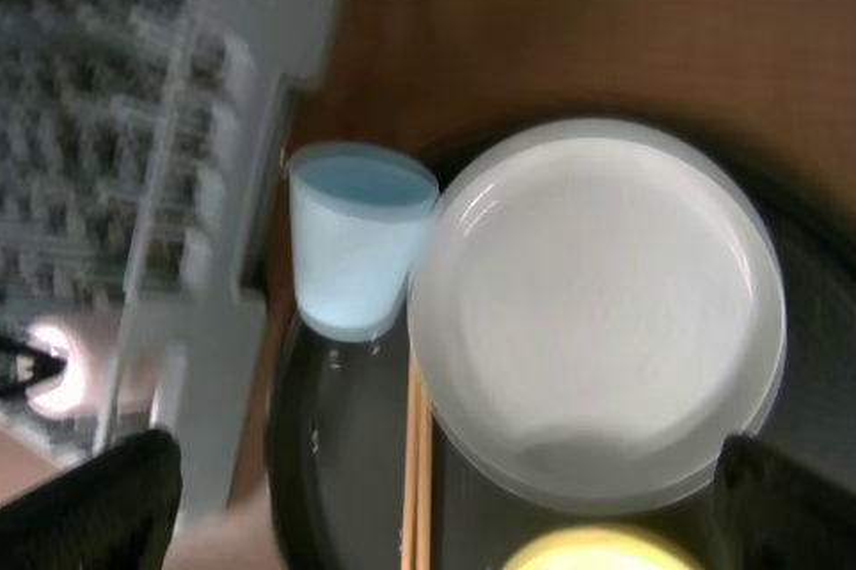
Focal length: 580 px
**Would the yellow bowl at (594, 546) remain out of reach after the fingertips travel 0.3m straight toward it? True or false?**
False

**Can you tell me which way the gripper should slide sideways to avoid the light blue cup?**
right

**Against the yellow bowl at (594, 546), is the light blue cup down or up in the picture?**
up

